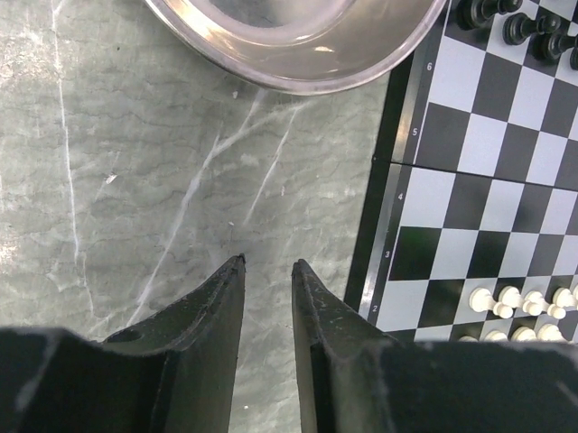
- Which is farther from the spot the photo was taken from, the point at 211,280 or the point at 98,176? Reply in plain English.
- That's the point at 98,176.
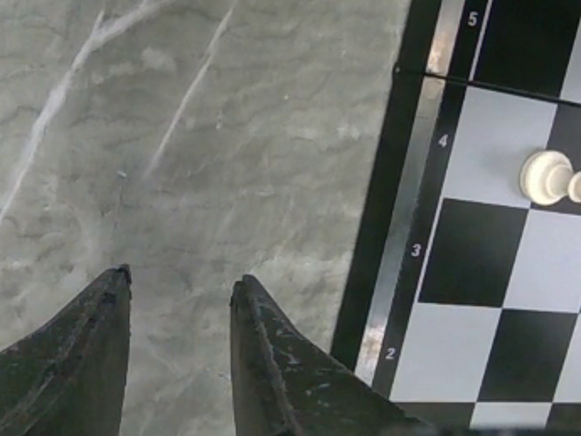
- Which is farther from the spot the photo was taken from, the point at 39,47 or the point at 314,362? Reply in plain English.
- That's the point at 39,47.
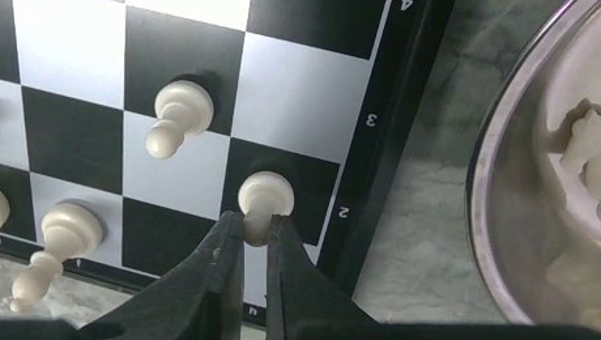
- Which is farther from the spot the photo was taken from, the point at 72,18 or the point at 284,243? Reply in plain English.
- That's the point at 72,18.
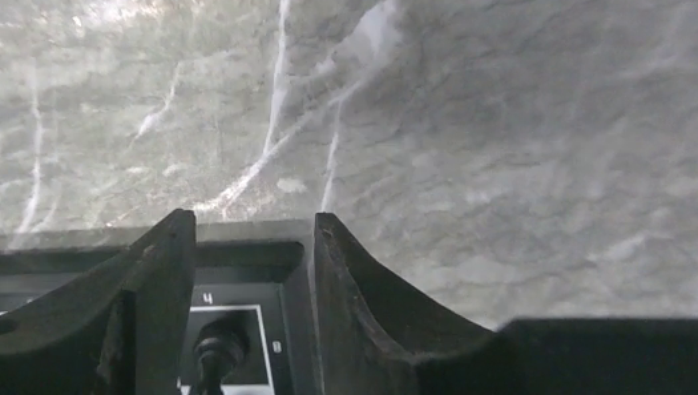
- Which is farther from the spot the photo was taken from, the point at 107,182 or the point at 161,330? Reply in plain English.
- That's the point at 107,182.
